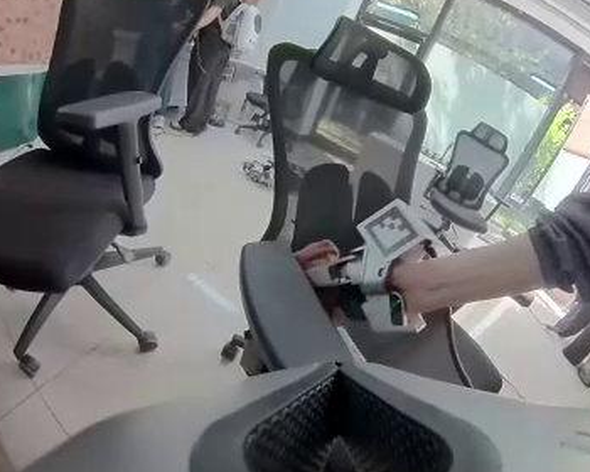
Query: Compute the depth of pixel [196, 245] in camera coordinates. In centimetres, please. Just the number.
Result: 122.1
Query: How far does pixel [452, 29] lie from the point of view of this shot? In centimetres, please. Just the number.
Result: 208.8
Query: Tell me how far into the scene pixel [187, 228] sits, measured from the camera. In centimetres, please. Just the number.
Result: 129.9
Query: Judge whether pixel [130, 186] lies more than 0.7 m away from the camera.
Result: No.
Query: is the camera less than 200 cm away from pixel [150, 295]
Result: Yes.
